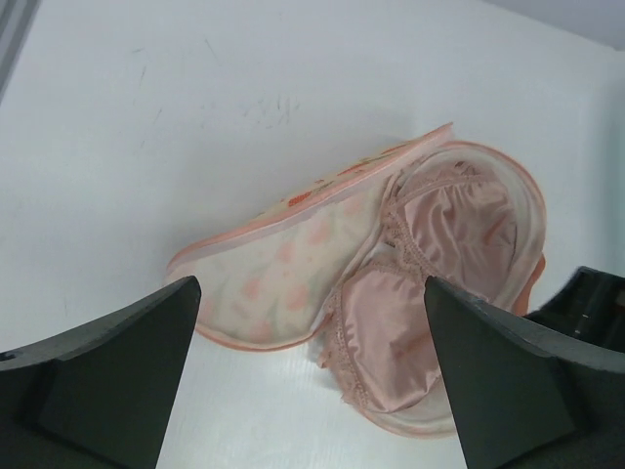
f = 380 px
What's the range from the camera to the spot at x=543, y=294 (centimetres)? 44.4
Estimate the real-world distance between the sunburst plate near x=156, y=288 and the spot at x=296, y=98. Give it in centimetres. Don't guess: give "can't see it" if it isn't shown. can't see it
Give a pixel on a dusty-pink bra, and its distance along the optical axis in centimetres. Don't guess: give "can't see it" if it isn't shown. x=430, y=264, 36.5 cm
